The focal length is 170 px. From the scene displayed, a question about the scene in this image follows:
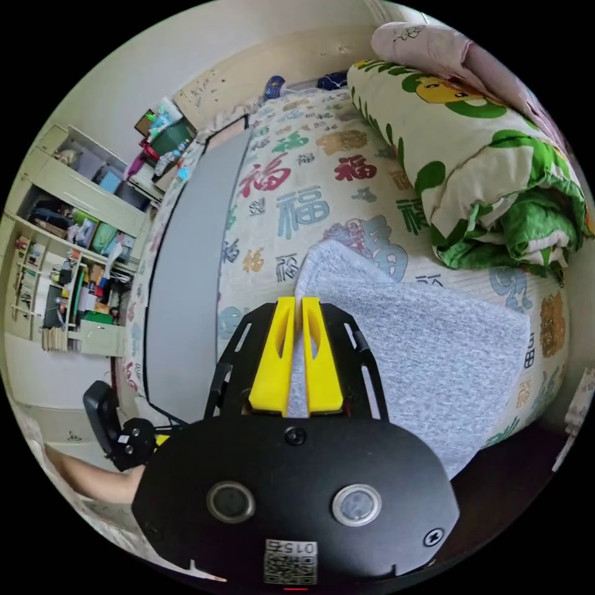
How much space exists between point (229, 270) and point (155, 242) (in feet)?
2.692

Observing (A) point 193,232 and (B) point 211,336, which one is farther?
(A) point 193,232

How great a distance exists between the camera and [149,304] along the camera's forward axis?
675 millimetres

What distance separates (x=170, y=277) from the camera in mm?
641

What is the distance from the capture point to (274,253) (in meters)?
0.480

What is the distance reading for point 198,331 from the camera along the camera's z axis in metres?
0.502

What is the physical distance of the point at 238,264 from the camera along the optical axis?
51.9 centimetres

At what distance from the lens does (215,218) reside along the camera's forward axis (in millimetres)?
621

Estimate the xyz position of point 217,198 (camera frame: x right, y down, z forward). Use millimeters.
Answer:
(-377, -478, 663)

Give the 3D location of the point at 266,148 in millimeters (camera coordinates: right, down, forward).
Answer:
(-171, -770, 661)

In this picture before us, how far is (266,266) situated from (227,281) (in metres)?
0.144

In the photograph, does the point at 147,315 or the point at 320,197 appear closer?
the point at 320,197

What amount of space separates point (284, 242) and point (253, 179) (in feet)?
1.297

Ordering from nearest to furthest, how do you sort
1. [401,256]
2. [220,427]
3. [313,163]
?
[220,427] → [401,256] → [313,163]

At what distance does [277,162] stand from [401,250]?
612mm

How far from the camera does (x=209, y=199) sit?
68.7 centimetres

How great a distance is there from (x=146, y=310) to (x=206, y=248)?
491mm

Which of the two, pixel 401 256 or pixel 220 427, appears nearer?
pixel 220 427

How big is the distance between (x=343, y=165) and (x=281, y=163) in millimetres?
268

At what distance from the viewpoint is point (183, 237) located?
68.1 cm

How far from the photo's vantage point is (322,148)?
53.5cm

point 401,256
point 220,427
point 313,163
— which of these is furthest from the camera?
point 313,163

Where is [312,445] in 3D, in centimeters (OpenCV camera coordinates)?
(0.4, 4.3, 4.2)
